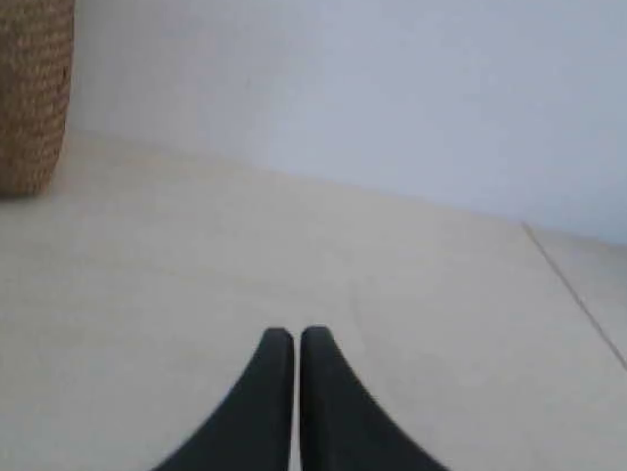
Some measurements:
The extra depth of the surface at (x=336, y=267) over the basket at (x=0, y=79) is 10.2 centimetres.
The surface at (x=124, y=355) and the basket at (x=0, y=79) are 24.4 centimetres apart.
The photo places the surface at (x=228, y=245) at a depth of 53.1 centimetres.
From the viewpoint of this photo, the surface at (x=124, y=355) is 38.4 centimetres away.
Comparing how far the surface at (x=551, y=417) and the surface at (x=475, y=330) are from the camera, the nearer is the surface at (x=551, y=417).
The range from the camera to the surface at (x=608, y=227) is 76.1 centimetres.
